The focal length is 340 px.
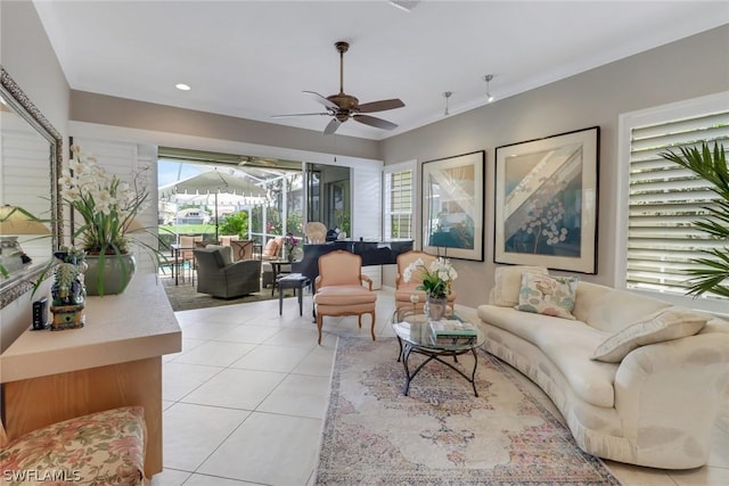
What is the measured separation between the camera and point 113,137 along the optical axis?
436 cm

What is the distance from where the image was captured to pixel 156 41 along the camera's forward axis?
3217mm

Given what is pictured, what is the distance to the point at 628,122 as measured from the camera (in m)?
3.26

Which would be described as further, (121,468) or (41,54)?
(41,54)

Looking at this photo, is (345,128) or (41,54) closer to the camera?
(41,54)

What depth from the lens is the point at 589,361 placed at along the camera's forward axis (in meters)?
2.10

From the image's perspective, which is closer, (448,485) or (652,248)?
(448,485)

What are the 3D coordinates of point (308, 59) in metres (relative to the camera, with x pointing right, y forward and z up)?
(-0.58, 3.53, 1.89)

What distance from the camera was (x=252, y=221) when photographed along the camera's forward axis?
10.1 meters

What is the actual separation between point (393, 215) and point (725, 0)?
4.71 m

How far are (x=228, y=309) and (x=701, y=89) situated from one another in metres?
5.73

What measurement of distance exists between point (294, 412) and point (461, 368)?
1.51 metres

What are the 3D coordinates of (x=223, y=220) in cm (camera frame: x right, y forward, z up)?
(-399, 970, 65)

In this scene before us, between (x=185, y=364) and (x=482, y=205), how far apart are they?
397 cm

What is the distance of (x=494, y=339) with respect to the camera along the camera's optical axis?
10.7 feet

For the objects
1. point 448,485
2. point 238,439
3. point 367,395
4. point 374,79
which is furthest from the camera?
point 374,79

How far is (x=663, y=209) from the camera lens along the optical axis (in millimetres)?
3055

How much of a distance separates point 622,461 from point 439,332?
1186 millimetres

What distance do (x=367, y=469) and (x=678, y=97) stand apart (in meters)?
3.80

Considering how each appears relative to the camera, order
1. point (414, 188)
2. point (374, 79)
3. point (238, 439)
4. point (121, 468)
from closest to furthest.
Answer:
point (121, 468), point (238, 439), point (374, 79), point (414, 188)

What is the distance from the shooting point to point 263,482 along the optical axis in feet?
5.61

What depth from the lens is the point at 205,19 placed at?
2.83 meters

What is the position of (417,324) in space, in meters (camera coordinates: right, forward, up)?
(0.45, 2.90, -0.70)
